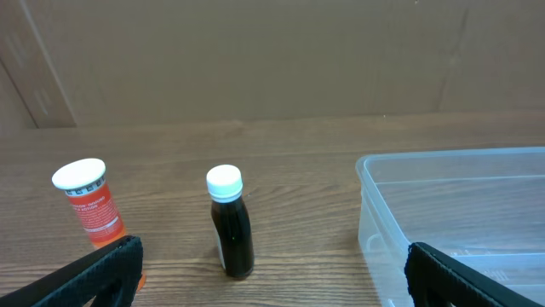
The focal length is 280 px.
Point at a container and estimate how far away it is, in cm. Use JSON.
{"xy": [456, 199], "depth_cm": 30.6}
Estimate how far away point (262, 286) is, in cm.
26.6
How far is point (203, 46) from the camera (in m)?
0.534
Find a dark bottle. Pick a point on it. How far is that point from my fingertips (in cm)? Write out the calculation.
Where the fingertips would meet: pixel (270, 252), depth ≈ 9.5 cm
Dark bottle: pixel (224, 178), depth ≈ 23.1 cm
Ahead = object depth - fingertip depth = 23.1 - 9.5 = 13.6 cm
Right of the fingertips ≈ -4.0 cm
Down from the fingertips ≈ -1.3 cm
Distance = √(ahead² + right² + down²) = √(13.6² + (-4.0)² + (-1.3)²) = 14.2 cm
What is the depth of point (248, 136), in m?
0.548
